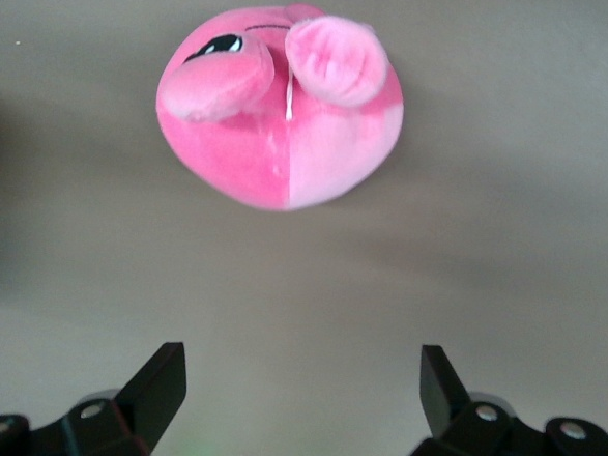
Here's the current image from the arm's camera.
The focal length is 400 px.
Prompt: Work out how far the gripper fingertips are from the toy seen at x=280, y=98.
[1] 6 inches [2] 3 inches [3] 9 inches [4] 15 inches
Response: [1]

